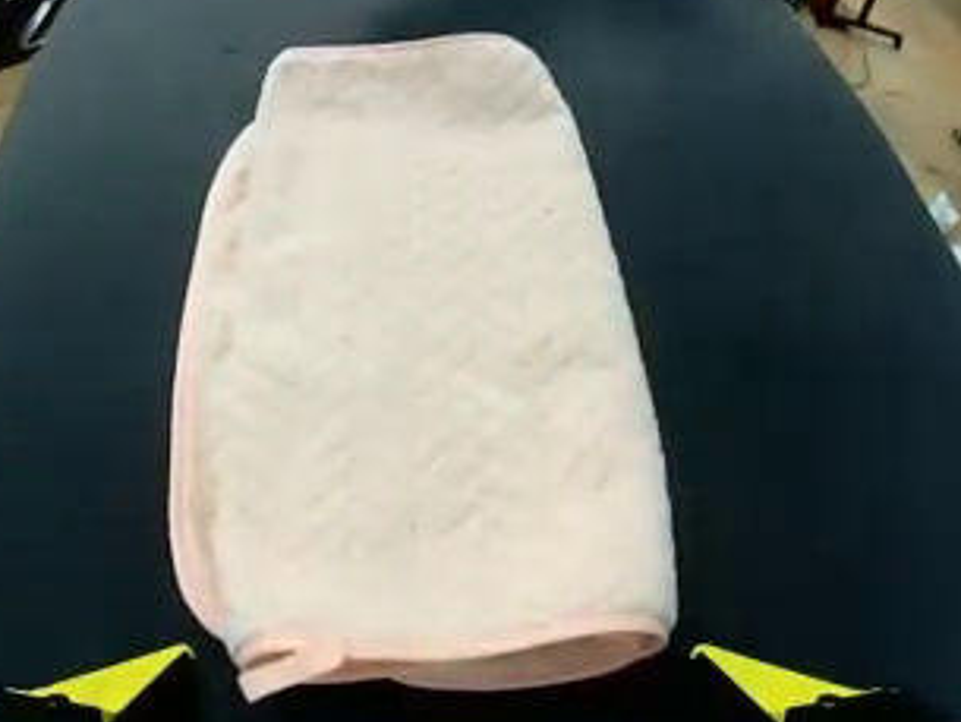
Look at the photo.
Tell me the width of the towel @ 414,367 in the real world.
About 21.3 cm.
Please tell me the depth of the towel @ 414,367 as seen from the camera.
About 28.3 cm.
